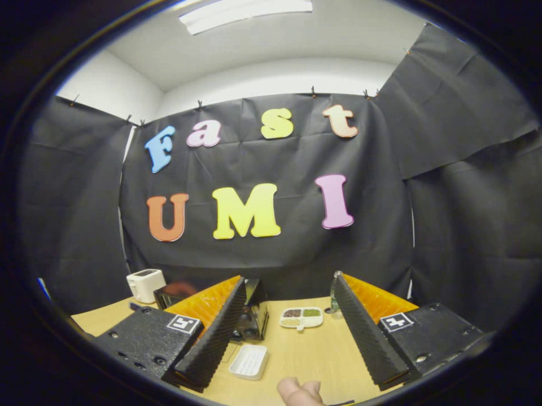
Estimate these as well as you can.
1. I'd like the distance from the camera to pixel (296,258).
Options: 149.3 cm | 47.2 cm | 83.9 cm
83.9 cm
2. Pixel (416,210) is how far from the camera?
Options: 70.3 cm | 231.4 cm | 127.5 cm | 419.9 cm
70.3 cm
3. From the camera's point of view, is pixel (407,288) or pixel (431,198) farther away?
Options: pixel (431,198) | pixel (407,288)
pixel (407,288)
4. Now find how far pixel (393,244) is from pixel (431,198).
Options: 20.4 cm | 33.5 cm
33.5 cm
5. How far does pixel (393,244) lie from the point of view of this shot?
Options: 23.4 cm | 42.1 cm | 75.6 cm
75.6 cm
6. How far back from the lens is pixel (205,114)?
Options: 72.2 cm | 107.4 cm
107.4 cm
